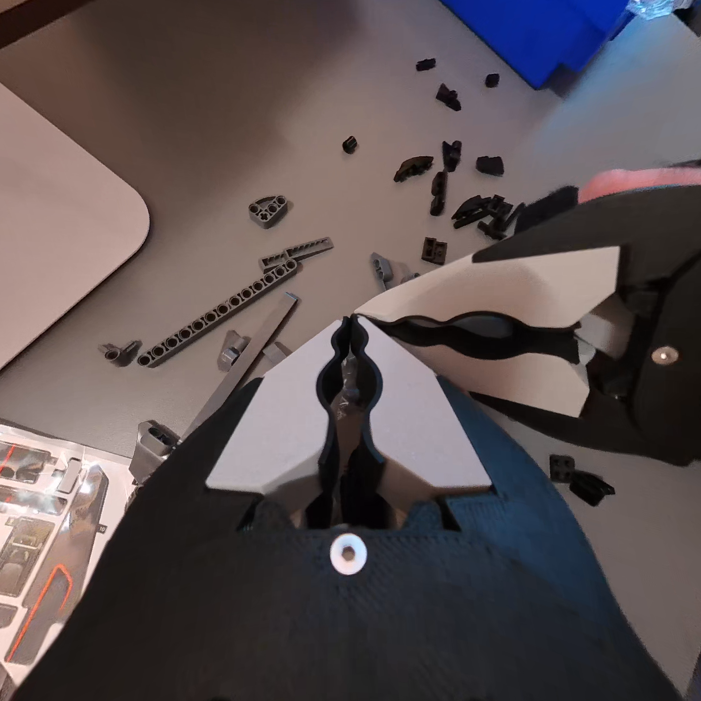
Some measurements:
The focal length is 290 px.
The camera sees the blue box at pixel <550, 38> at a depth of 22.3cm.
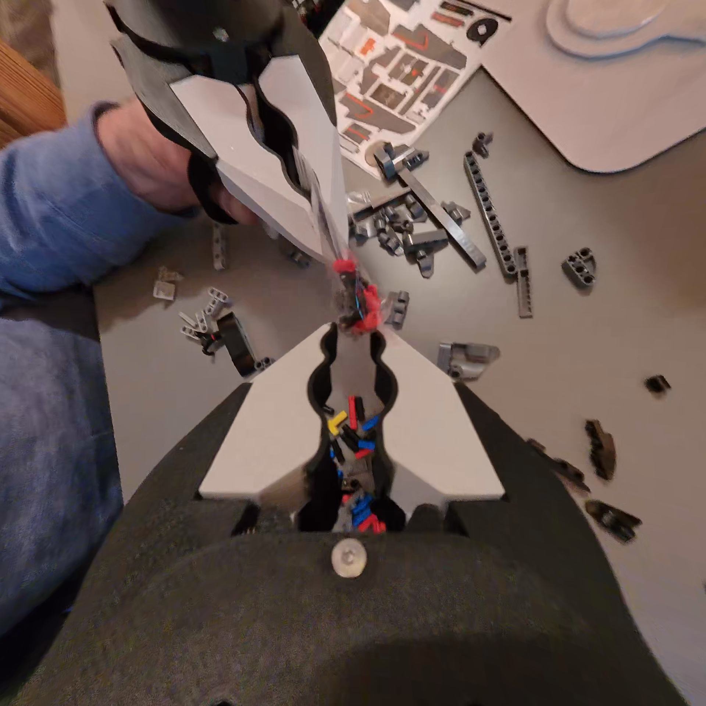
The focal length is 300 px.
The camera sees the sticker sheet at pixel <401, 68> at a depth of 26.0cm.
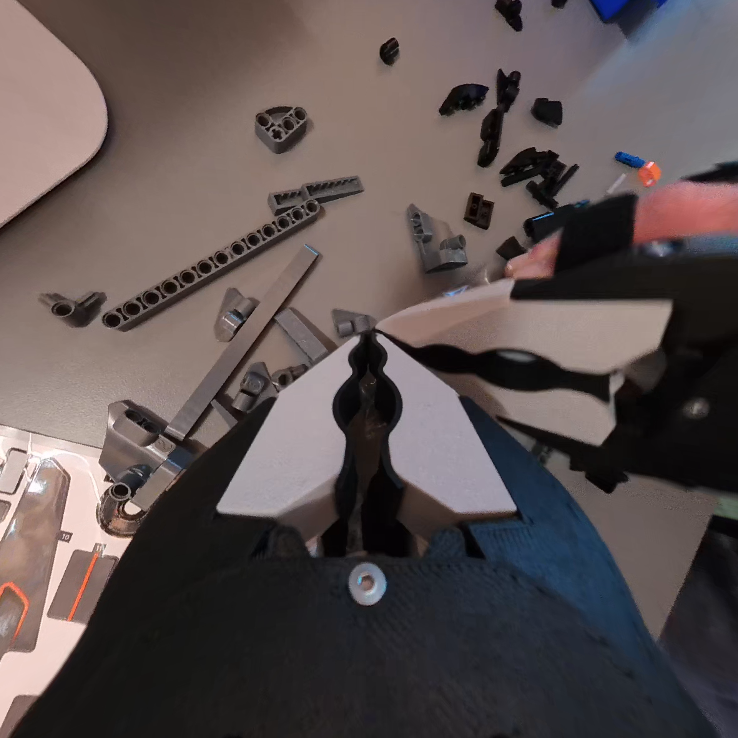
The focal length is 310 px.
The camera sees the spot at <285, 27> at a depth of 15.3cm.
